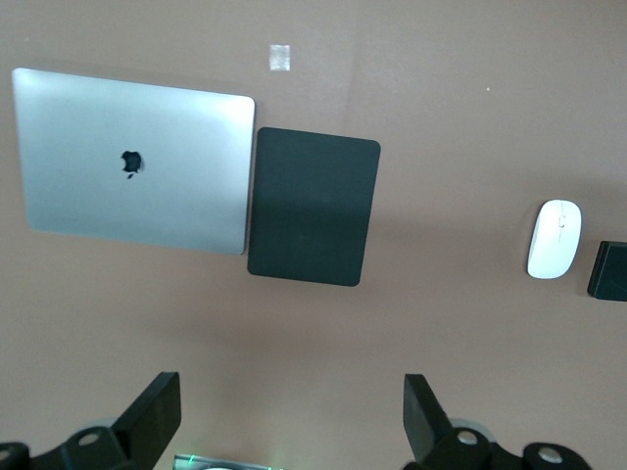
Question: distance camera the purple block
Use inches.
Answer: I don't see any purple block in this image.

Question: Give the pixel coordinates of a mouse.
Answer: x=554, y=240

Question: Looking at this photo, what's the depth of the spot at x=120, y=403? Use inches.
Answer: 24.3 inches, roughly.

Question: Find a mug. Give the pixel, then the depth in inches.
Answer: This photo doesn't show any mug.

